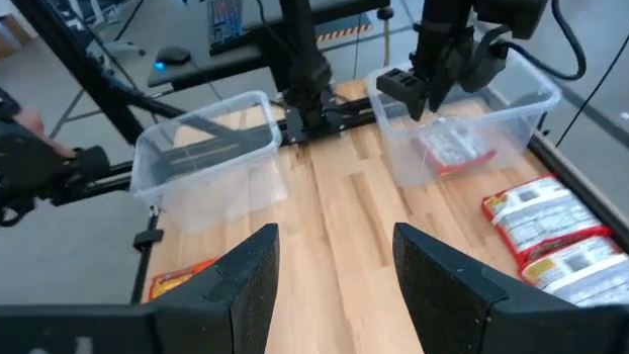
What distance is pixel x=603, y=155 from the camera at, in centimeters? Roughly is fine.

approx. 154 cm

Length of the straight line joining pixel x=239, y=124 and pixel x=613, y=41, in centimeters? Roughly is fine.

approx. 256 cm

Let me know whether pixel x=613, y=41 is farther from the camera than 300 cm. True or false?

false

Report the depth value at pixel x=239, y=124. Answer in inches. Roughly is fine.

approx. 29 in

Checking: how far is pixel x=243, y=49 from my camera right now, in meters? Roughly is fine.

approx. 0.97 m

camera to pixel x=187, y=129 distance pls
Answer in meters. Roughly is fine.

approx. 0.70 m

